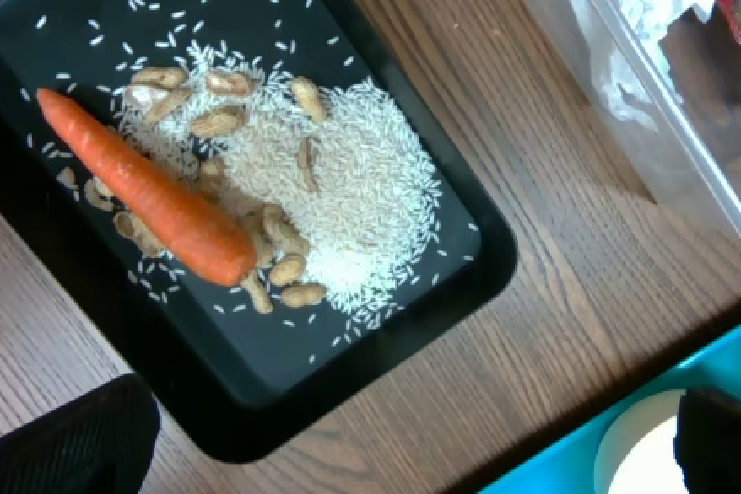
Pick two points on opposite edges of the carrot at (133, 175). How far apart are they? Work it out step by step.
Real size ≈ 13.5 cm
Edges: (38, 91), (244, 273)
Size in the image = √((244 - 38)² + (273 - 91)²) = 275 px
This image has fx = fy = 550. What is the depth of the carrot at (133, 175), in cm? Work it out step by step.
Distance = focal length · real size / size in the image = 550 · 13.5 / 275 = 27.0 cm
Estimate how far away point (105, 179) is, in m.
0.262
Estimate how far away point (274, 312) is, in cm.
29.8
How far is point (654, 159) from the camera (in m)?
0.291
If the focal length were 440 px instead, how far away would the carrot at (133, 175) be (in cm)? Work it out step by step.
Distance = focal length · real size / size in the image = 440 · 13.5 / 275 = 21.6 cm
